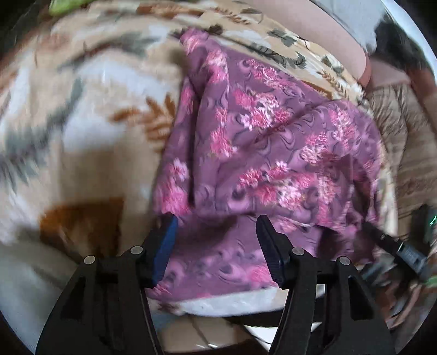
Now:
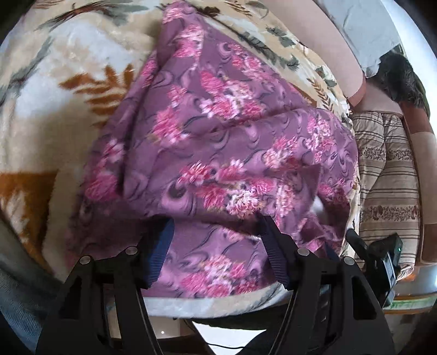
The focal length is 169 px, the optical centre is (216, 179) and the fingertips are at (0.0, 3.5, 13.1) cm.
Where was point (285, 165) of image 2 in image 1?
[321, 158]
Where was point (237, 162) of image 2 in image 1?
[281, 163]
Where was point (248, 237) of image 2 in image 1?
[300, 226]
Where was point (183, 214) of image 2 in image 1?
[247, 212]
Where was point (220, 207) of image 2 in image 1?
[274, 202]
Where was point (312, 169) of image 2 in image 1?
[344, 159]
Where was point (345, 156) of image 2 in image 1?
[368, 138]
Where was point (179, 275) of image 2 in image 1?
[247, 268]
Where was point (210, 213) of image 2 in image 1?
[267, 208]
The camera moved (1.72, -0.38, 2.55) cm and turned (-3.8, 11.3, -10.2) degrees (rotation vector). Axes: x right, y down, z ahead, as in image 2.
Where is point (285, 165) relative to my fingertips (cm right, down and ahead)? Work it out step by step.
Match in image 1: (321, 158)
Lens distortion: too large to triangulate
Depth by eye ≈ 16.1 cm
Right of the camera ≈ 7.0 cm
Down from the camera ≈ -1.4 cm
From the fingertips = (right, down, depth) - fingertips = (7.0, -1.4, 16.1) - (0.0, 3.5, 13.1) = (7.0, -4.9, 3.0) cm
Would closing now pinch that exact spot? no
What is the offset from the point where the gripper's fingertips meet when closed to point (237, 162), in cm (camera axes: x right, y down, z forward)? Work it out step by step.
Match in image 1: (281, 163)
Lens distortion: too large to triangulate
Depth by eye ≈ 13.1 cm
Right of the camera = (x - centre x) × depth / focal length = (237 - 216) × 13.1 / 169 = 1.6 cm
Down from the camera = (y - centre y) × depth / focal length = (162 - 179) × 13.1 / 169 = -1.3 cm
From the fingertips = (right, down, depth) - fingertips = (1.6, -1.3, 13.1) - (0.0, 3.5, 13.1) = (1.6, -4.8, 0.0) cm
Would closing now pinch that exact spot? no
